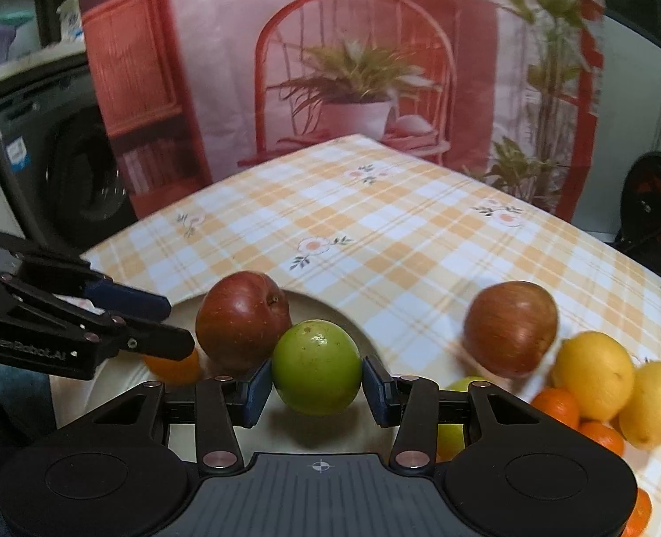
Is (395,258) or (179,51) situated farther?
(179,51)

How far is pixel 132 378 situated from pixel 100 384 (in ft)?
0.082

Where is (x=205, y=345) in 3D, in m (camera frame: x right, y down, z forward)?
(-0.075, 0.046, 0.184)

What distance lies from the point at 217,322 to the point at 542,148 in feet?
2.861

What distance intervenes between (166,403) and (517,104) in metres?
0.847

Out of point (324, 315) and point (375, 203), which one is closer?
point (324, 315)

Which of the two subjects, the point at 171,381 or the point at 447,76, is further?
the point at 447,76

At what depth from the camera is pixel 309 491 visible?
1.79 inches

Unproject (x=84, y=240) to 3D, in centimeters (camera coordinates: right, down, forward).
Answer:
(-77.9, -10.1, 82.4)

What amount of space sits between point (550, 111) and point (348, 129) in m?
0.530

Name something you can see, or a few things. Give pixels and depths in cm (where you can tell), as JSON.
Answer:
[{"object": "red apple", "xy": [242, 318], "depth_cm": 17.5}, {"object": "plate", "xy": [332, 307]}, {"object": "green fruit", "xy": [317, 366], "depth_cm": 12.8}]

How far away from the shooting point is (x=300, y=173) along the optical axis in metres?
0.468

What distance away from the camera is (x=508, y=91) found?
0.596 meters

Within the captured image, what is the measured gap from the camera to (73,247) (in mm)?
781

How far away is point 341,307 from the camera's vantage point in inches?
10.05

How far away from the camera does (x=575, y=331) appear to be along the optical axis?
21.3 centimetres

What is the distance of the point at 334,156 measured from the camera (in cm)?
51.2

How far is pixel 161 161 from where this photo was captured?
1.975 ft
